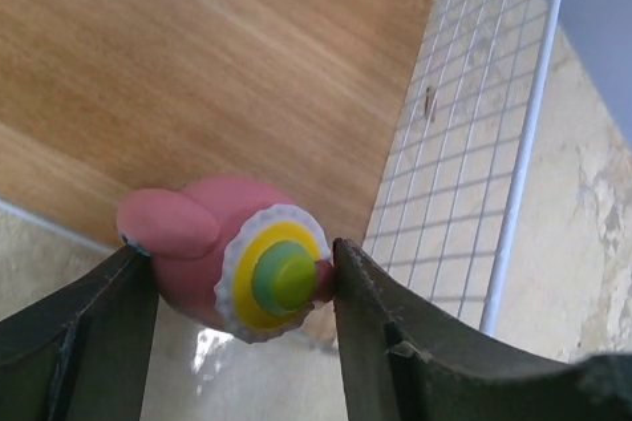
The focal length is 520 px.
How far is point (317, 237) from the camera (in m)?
0.130
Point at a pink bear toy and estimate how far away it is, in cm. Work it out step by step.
Position in the image: (238, 255)
Edge pixels: (188, 184), (288, 330)
Apparent size = sqrt((288 - 188)**2 + (330 - 184)**2) = 177 px
Real size ~ 4.3 cm
Depth = focal length * real size / apparent size = 520 * 4.3 / 177 = 12.6 cm
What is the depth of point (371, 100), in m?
0.223
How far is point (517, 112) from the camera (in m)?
0.171
